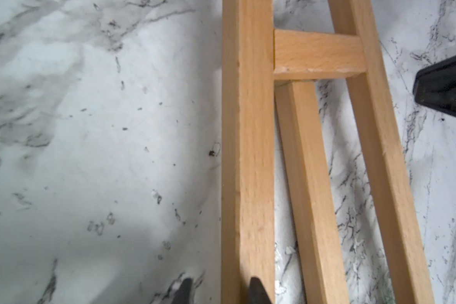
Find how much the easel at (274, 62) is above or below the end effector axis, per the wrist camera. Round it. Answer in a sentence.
The up/down offset of the easel at (274, 62) from the tool axis, in the gripper frame, is 3 inches up.
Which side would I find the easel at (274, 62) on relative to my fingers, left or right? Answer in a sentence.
In this image, the easel at (274, 62) sits on the gripper's right.
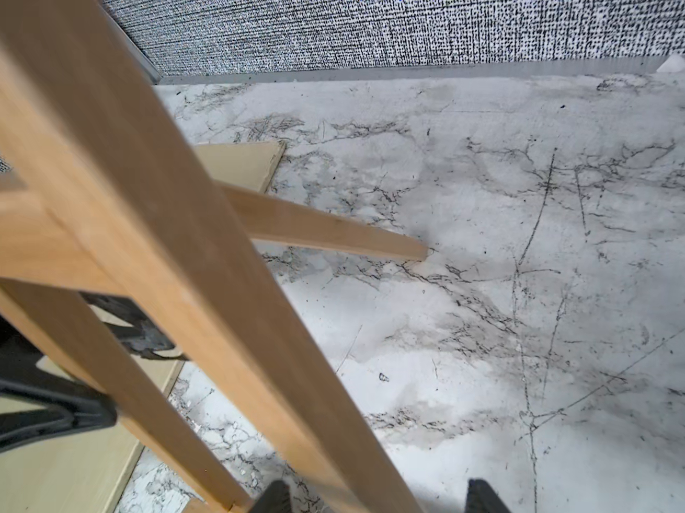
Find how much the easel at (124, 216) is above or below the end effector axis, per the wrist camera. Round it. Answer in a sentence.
The up/down offset of the easel at (124, 216) from the tool axis, in the gripper frame, is 3 inches up.
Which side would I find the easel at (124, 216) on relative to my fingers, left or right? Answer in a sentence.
In this image, the easel at (124, 216) sits on the gripper's left.
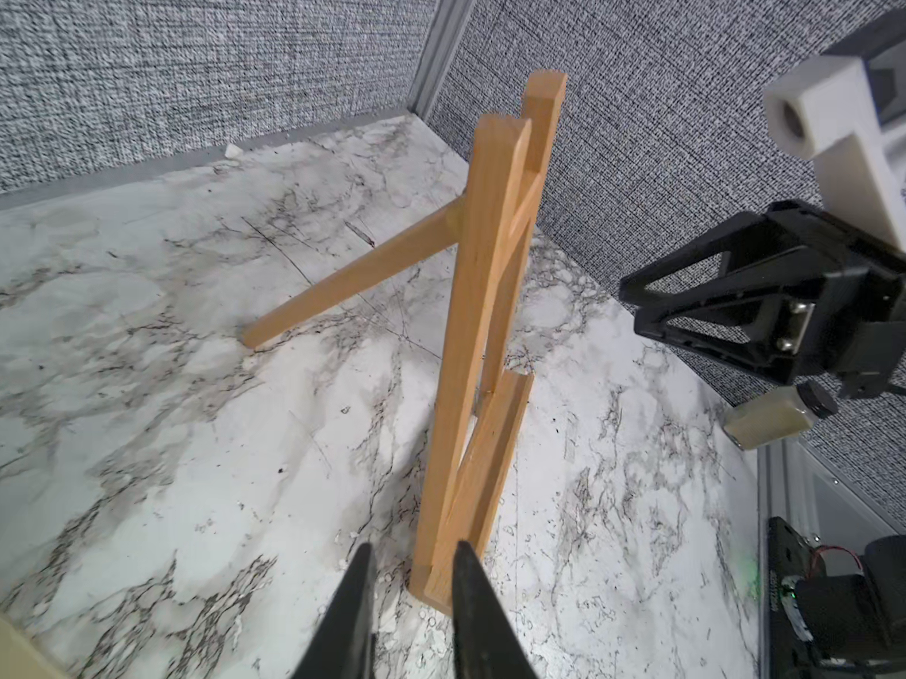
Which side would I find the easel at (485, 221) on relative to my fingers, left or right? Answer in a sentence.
In this image, the easel at (485, 221) sits on the gripper's right.
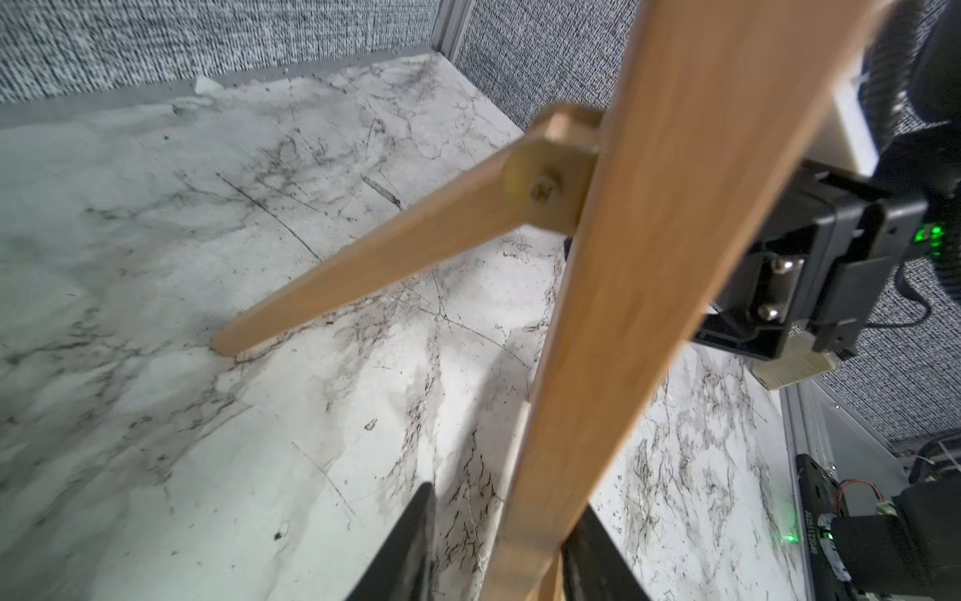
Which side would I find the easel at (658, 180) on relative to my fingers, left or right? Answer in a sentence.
In this image, the easel at (658, 180) sits on the gripper's right.
